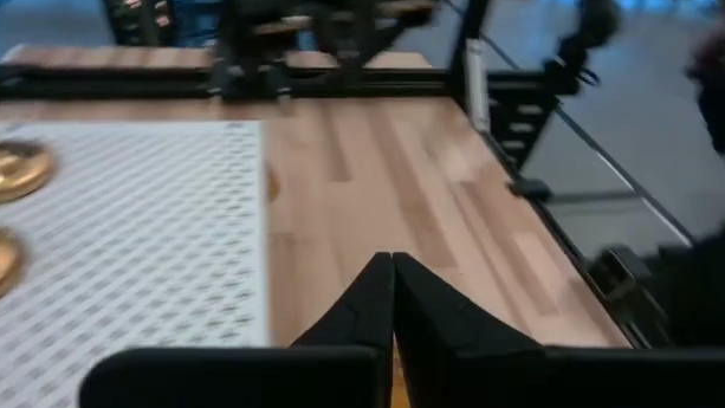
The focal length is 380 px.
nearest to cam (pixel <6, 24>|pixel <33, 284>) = pixel <33, 284>
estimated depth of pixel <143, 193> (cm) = 28.1
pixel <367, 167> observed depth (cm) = 56.4
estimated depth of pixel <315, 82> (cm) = 69.0
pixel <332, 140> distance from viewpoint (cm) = 60.6
